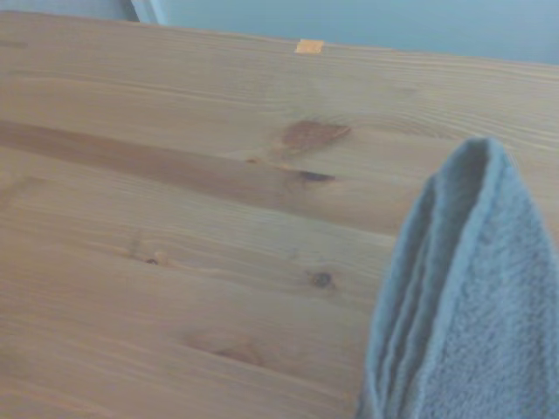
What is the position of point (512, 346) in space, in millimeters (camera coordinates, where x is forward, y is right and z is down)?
(274, 118, 68)

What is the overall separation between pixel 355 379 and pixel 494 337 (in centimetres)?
7.9

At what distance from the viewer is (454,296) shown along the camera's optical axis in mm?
285

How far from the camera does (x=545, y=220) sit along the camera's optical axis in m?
0.34

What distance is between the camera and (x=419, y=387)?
268mm

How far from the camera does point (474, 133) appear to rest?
38.8 cm

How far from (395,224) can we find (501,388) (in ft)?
0.40

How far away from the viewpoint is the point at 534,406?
0.26m

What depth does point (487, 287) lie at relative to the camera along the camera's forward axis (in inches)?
11.27

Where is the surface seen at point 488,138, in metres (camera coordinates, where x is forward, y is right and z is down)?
(0.372, 0.145, -0.051)

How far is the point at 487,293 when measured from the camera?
0.28m

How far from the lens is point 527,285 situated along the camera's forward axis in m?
0.29

